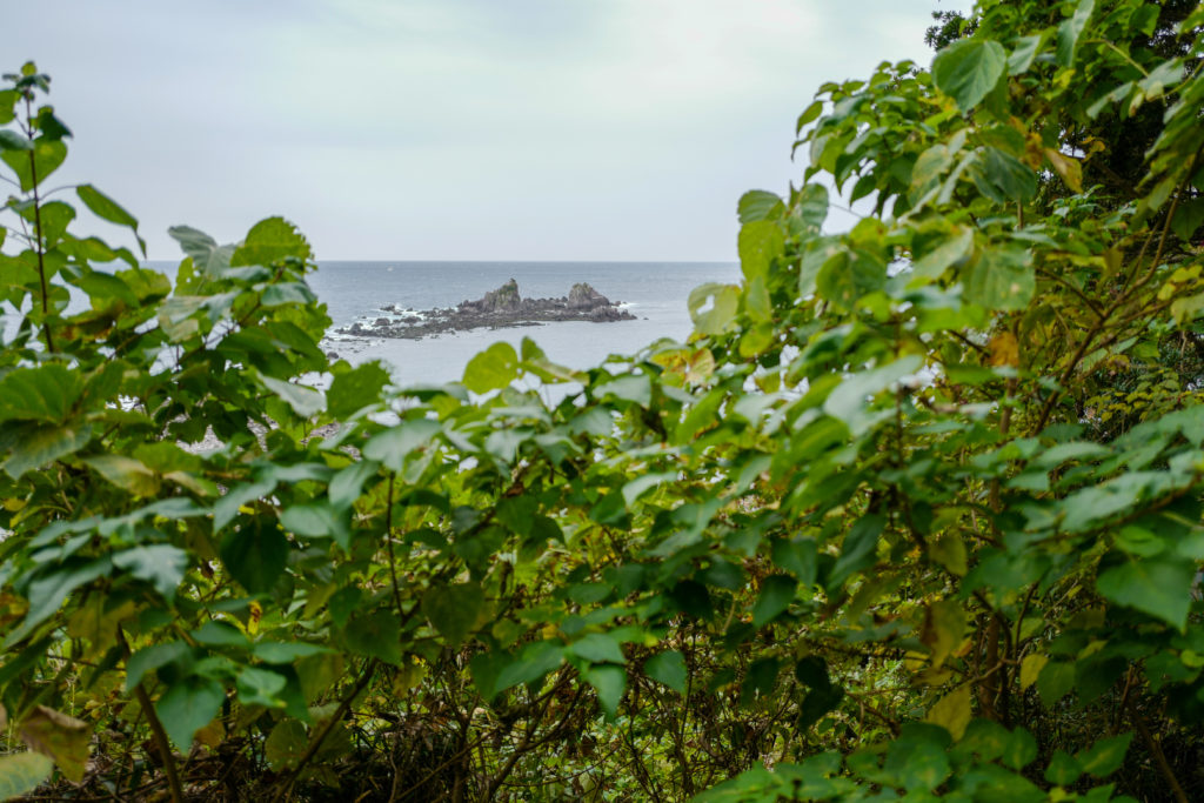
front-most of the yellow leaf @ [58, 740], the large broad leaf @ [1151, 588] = the large broad leaf
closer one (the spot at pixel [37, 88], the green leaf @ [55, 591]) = the green leaf @ [55, 591]
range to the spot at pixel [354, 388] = 1091 mm
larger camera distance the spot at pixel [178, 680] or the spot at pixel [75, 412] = the spot at pixel [75, 412]
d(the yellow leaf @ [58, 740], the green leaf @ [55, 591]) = 331 mm
